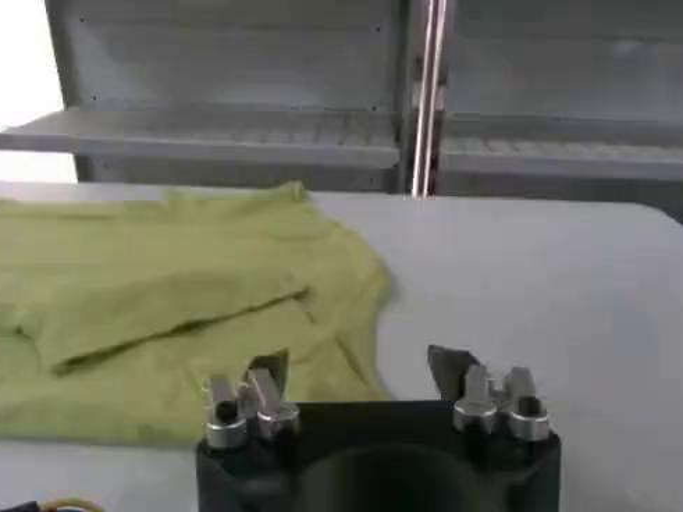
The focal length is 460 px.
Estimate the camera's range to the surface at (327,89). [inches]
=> The surface at (327,89) sits about 50.2 in away.
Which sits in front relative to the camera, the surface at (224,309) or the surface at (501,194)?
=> The surface at (224,309) is closer.
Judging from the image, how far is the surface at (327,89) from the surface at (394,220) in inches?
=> Somewhere around 36.2 in.
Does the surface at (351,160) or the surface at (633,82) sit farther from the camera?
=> the surface at (633,82)
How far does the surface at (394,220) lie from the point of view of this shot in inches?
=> Roughly 18.1 in.
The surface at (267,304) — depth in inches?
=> That's 12.7 in.
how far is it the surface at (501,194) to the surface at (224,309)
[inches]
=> Close to 46.1 in.
